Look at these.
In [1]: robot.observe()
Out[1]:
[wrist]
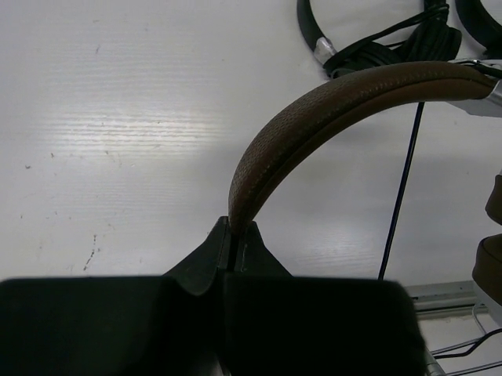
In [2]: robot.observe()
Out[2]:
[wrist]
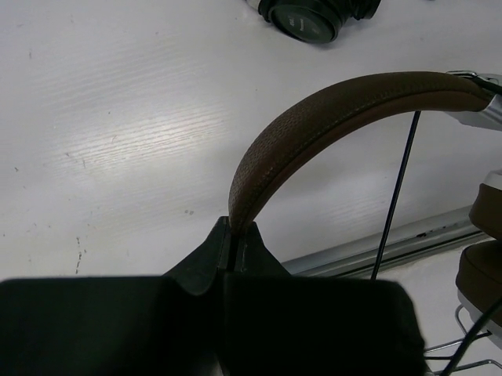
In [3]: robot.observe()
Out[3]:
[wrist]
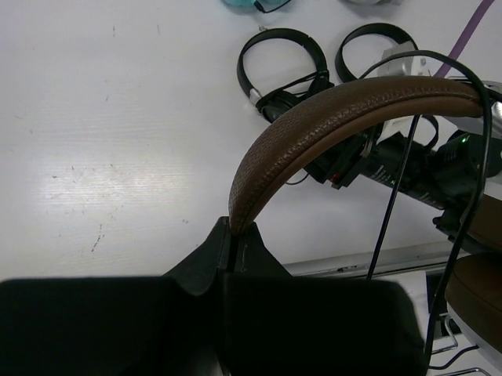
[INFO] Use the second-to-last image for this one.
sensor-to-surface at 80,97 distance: 29.7 centimeters
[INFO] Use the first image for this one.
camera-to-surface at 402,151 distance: 34.8 centimeters
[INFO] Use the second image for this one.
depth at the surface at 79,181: 30.8 centimeters
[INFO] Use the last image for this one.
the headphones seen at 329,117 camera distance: 10.5 centimeters
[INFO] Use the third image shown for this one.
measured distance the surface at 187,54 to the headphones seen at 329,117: 43.2 centimeters
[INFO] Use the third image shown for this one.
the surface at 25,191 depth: 41.3 centimeters
